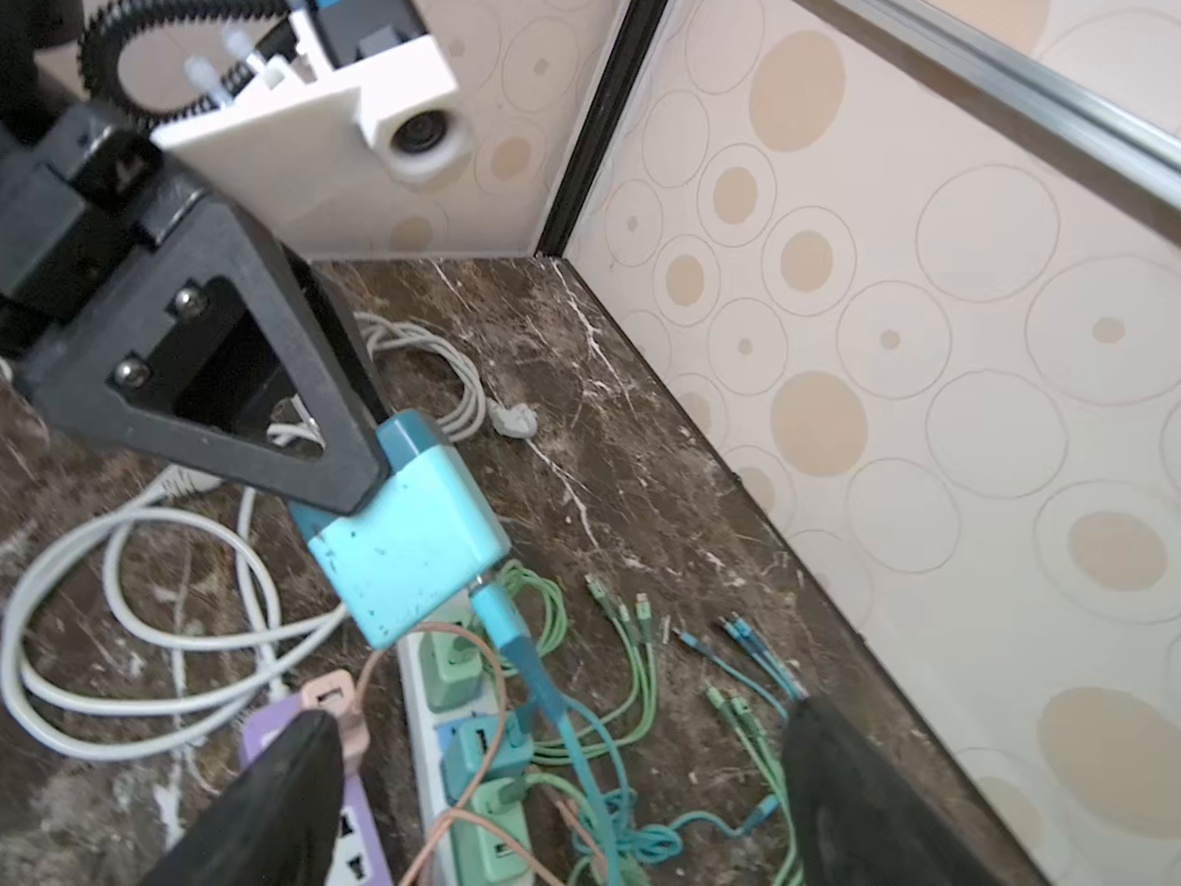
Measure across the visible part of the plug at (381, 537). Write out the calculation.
Real size ≈ 4.2 cm
Edge pixels: (328, 577), (470, 474)
Size in pixels = √((470 − 328)² + (577 − 474)²) = 175 px
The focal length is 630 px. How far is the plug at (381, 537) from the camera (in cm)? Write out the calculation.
Distance = focal length × real size ÷ size in pixels = 630 × 4.2 ÷ 175 = 15.1 cm
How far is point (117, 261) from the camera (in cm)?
15.8
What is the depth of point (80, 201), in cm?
14.6
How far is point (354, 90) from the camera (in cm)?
18.1
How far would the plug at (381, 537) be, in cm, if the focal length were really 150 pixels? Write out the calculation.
Distance = focal length × real size ÷ size in pixels = 150 × 4.2 ÷ 175 = 3.6 cm
